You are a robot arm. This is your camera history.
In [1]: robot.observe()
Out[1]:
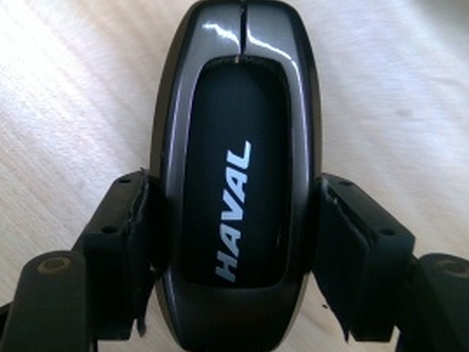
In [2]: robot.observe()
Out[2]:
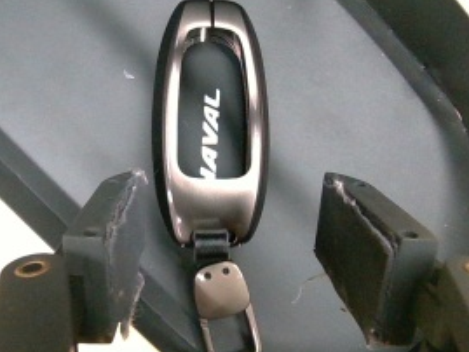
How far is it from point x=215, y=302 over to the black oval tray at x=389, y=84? 11.5 centimetres
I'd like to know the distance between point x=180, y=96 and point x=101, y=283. 7.5 centimetres
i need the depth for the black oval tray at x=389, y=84 16.7 centimetres
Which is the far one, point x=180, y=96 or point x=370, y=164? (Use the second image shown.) point x=370, y=164
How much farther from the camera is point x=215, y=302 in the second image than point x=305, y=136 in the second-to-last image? 6.3 centimetres
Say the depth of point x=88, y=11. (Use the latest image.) 14.0 centimetres
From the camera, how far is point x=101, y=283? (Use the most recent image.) 6.8 centimetres
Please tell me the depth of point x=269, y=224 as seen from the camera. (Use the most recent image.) 15.4 centimetres
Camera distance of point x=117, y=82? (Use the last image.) 14.2 centimetres
